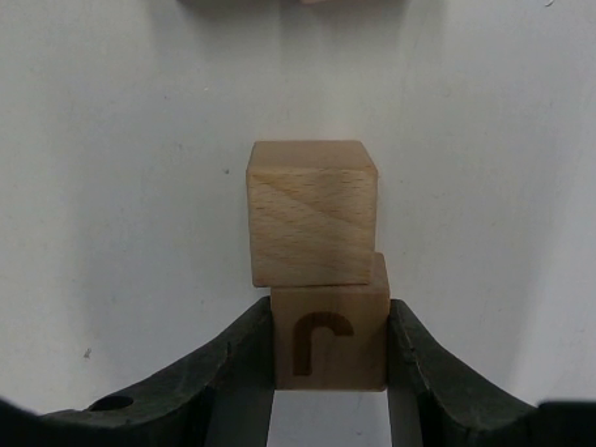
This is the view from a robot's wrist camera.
Guess how far the point at (271,201) is from the lens. Reply in plain English. Roughly 11.6 cm.
Quick one: depth of the point at (515,390)? Reply in plain English. The depth is 17.5 cm.
The point at (233,297): more than 7.2 cm from the lens or not? Reply YES or NO. YES
Distance between the point at (403,166) and the point at (480,102) please
Reply in plain English. Looks like 2.7 cm.
What is the depth value of the point at (81,15)? Reply in plain English. About 13.0 cm.
What's the camera's distance to the point at (403,166)? Reply in plain English. Estimated at 14.4 cm.
For the point at (480,102) and the point at (591,294), which is farther from the camera? Reply in plain English. The point at (591,294), by depth.
Compute the norm of the vector from the point at (515,390) to the point at (81,15). Reply in plain English. Roughly 17.5 cm in a straight line.
